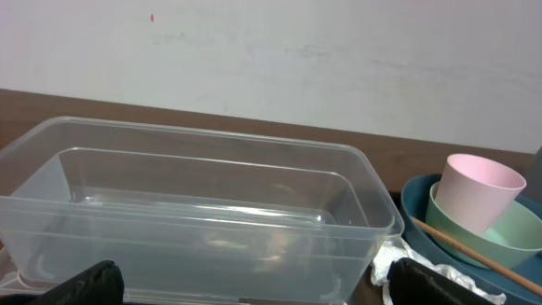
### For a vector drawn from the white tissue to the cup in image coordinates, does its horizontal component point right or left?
right

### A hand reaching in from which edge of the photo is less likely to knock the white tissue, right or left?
left

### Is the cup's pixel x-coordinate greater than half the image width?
yes

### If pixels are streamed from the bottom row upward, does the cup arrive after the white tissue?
yes

